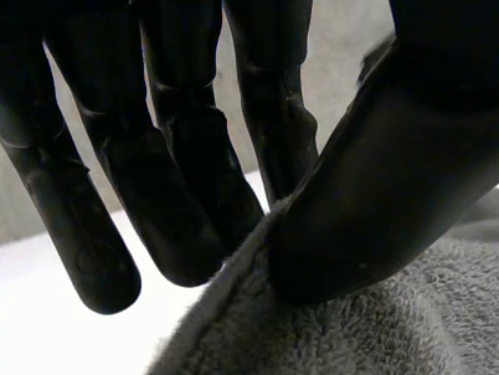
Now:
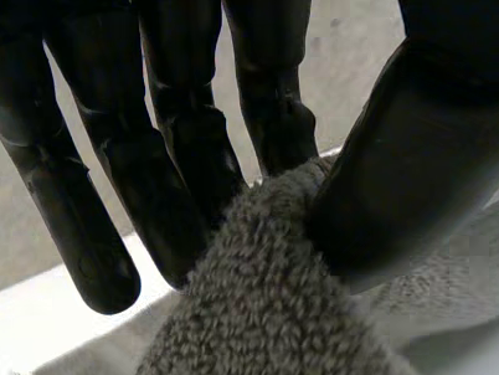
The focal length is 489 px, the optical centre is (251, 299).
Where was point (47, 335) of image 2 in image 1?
out of view
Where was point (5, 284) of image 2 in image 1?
out of view
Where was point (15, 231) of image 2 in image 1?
out of view
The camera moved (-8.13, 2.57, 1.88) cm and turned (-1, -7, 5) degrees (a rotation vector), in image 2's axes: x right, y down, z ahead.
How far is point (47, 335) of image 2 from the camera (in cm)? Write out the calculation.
In image 1: out of view, so can't triangulate
Depth by eye ≈ 47.8 cm
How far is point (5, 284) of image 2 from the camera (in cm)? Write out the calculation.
In image 1: out of view, so can't triangulate
Depth by eye ≈ 65.5 cm
